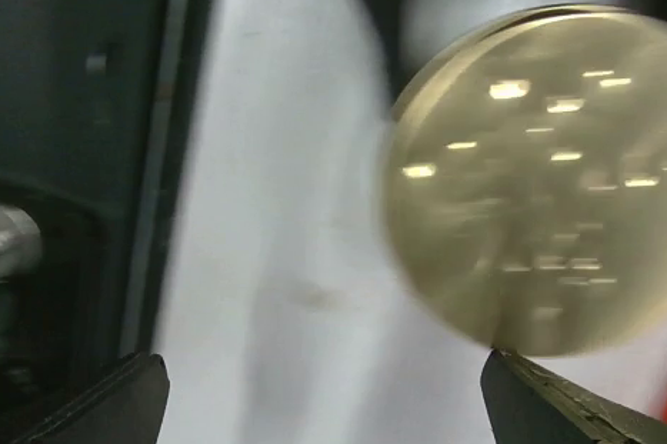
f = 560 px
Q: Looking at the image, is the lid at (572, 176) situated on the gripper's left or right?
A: I'd say right.
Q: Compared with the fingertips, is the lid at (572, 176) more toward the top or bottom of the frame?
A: The lid at (572, 176) is closer to the top edge than the fingertips.
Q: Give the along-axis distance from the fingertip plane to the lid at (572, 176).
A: I'd say 1.5 cm.
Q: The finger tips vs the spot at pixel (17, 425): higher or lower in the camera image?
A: The finger tips are higher in the camera image.
